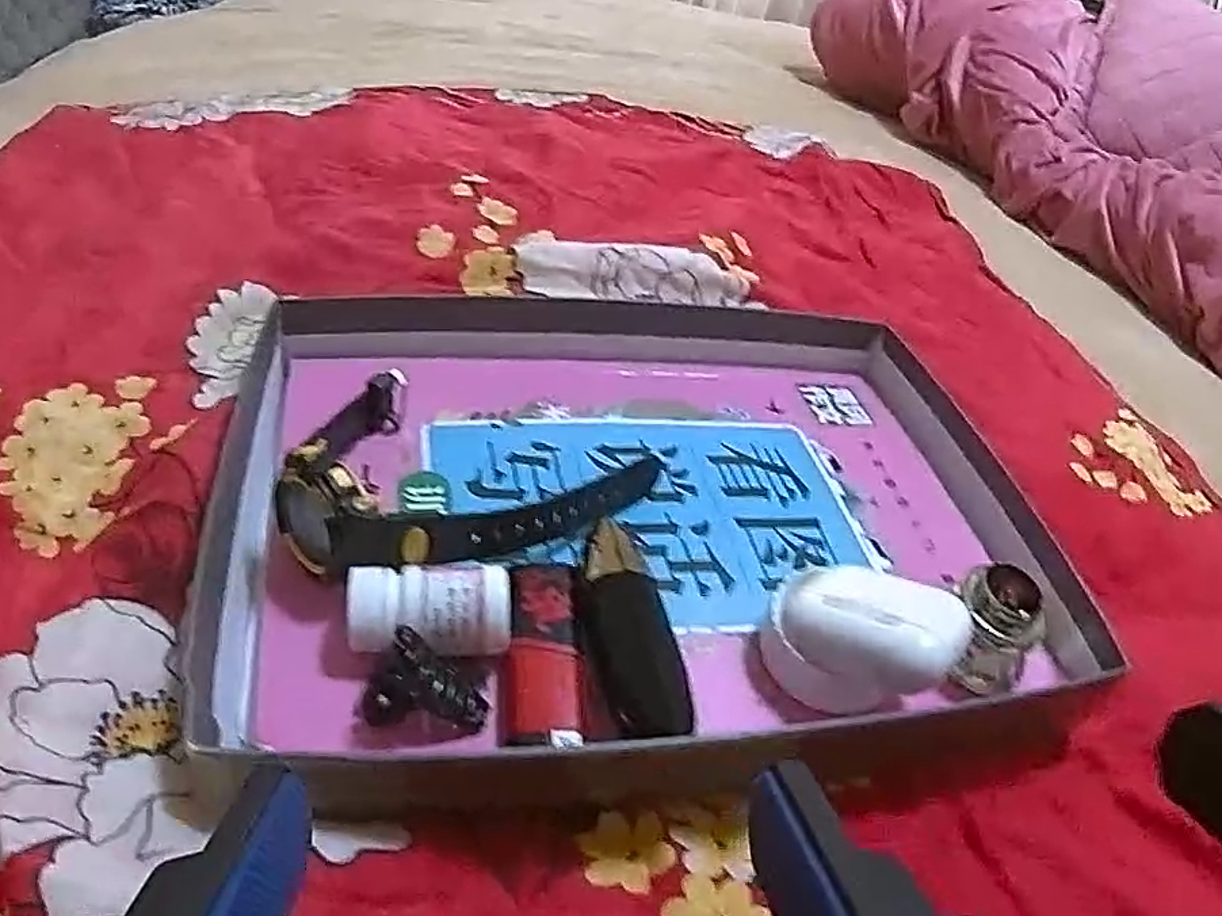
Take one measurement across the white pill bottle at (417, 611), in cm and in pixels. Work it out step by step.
Actual size ≈ 4.7 cm
Edge pixels: (344, 611), (510, 611)
Size in the image = 510 − 344 = 166 px
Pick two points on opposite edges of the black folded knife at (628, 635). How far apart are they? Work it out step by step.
Actual size ≈ 2.7 cm
Edge pixels: (583, 652), (668, 621)
Size in the image = √((668 − 583)² + (652 − 621)²) = 90 px
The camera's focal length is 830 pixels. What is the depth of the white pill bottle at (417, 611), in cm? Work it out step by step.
Distance = focal length × actual size ÷ size in the image = 830 × 4.7 ÷ 166 = 23.5 cm
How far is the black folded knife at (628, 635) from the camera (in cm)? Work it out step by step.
Distance = focal length × actual size ÷ size in the image = 830 × 2.7 ÷ 90 = 24.9 cm
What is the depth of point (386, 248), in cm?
42.9
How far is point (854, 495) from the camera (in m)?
0.332
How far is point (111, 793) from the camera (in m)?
0.194
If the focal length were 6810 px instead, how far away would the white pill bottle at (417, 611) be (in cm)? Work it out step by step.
Distance = focal length × actual size ÷ size in the image = 6810 × 4.7 ÷ 166 = 192.8 cm
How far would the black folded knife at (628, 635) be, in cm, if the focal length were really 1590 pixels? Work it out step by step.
Distance = focal length × actual size ÷ size in the image = 1590 × 2.7 ÷ 90 = 47.7 cm
